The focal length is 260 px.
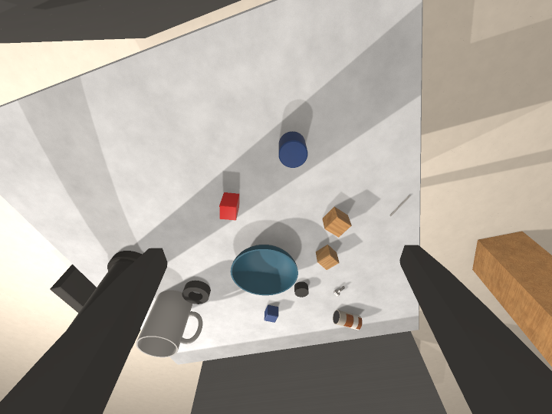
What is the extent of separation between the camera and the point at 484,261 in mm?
1675

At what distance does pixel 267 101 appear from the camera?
36.1 centimetres

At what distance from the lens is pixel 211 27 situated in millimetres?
314

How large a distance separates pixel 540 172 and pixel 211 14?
1.85 meters

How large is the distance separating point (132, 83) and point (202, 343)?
66.3 centimetres

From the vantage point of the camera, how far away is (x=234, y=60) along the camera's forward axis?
13.11 inches

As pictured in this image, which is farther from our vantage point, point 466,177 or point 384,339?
point 466,177

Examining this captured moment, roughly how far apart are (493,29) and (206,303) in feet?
4.93

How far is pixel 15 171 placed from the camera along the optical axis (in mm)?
426

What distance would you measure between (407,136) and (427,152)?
116.4cm

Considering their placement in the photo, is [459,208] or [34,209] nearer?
[34,209]

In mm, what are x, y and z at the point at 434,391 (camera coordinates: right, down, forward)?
(419, 488, 683)

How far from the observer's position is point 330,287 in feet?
1.90

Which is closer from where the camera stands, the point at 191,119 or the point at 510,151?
the point at 191,119

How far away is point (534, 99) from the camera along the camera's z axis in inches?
47.66

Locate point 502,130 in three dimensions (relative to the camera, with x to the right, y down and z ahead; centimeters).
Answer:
(113.8, -38.3, 129.4)

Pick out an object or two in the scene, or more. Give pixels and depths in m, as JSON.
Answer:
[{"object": "cap", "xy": [301, 289], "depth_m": 0.558}, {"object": "block", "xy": [229, 206], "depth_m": 0.411}, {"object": "cylinder", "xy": [292, 149], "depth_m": 0.356}, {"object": "bolt", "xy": [338, 291], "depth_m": 0.574}, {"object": "cube", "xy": [336, 221], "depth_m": 0.436}, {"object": "bowl", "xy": [264, 270], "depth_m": 0.546}]

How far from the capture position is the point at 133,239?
50.7 centimetres
